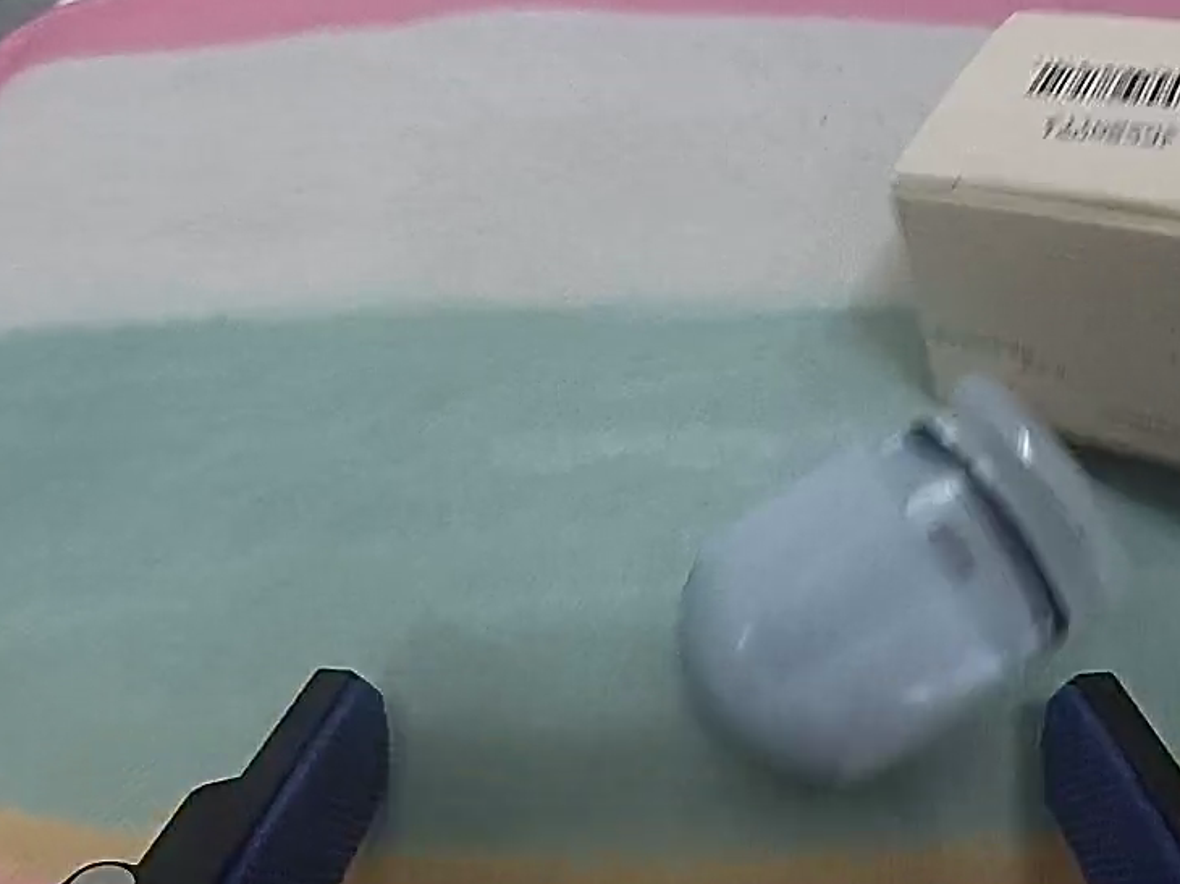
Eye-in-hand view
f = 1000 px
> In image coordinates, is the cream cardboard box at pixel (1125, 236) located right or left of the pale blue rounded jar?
right
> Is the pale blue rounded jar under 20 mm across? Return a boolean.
False
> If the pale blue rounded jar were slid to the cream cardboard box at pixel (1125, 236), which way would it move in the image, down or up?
up
